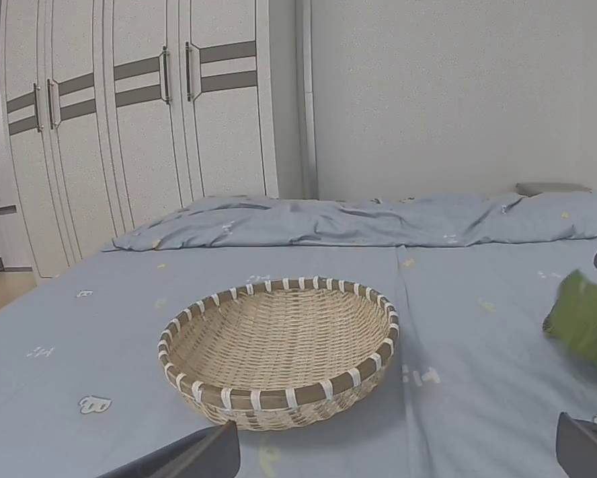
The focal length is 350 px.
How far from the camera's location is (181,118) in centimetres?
145.5

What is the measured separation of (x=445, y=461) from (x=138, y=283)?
0.725 m

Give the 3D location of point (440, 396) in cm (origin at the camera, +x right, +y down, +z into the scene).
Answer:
(14.9, 17.5, 34.1)

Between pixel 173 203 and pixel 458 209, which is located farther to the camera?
pixel 173 203

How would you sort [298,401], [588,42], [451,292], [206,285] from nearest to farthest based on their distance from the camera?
1. [298,401]
2. [451,292]
3. [206,285]
4. [588,42]

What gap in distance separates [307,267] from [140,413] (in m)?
0.461

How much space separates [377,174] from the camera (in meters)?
1.865

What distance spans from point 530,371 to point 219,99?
1.420m

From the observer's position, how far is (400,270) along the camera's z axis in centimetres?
69.2

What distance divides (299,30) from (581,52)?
5.180 ft

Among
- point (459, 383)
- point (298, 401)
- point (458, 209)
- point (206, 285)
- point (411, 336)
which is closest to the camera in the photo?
point (298, 401)

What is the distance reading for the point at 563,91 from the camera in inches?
58.74

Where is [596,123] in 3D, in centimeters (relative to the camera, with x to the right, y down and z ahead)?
(148.5, -63.5, 131.9)

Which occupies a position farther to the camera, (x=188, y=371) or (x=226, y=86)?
(x=226, y=86)

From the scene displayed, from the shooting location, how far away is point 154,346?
527 mm

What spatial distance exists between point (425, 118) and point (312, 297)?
1.543 meters

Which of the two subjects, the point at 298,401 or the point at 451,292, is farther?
the point at 451,292

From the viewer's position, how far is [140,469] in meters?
0.067

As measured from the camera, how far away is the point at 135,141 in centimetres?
152.6

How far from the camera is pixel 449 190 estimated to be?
5.842ft

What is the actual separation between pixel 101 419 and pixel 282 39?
1562 millimetres

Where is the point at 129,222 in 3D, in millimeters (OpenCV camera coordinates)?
(-806, -81, 1653)

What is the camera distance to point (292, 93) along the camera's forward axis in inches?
66.73
